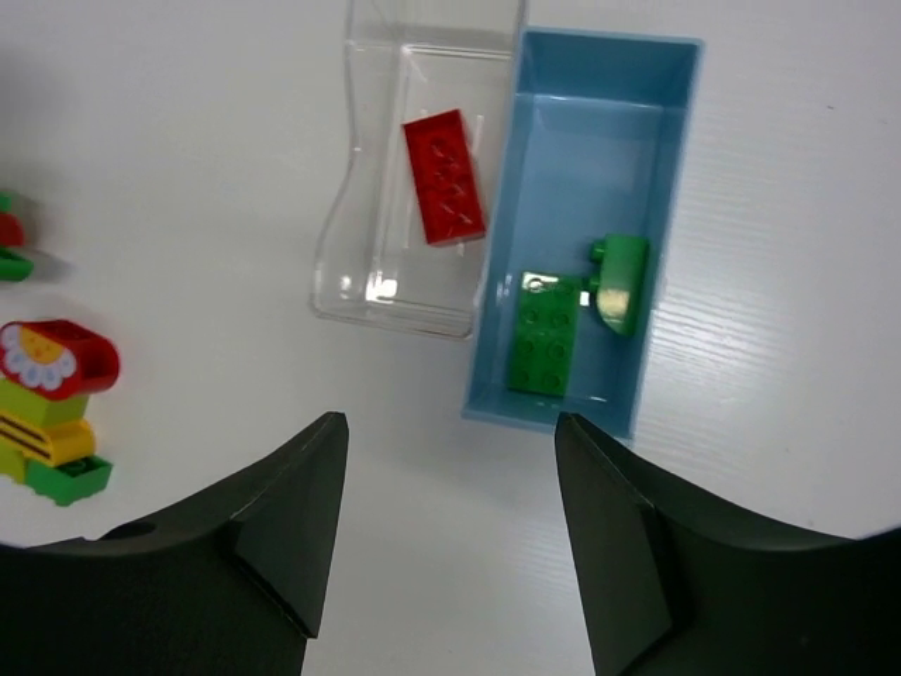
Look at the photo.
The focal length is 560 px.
Camera view: the green brick seen at (79, 479) left or right of the gripper?
Left
Align with the light blue bin seen at (593, 155): left or right?
Right
I want to know the distance between the gripper fingertips and the red block seen at (437, 140). [millimeters]
187 millimeters
Question for the scene: gripper goes 100 millimeters ahead in its facing direction — is the light blue bin seen at (593, 155) still beyond it?
Yes
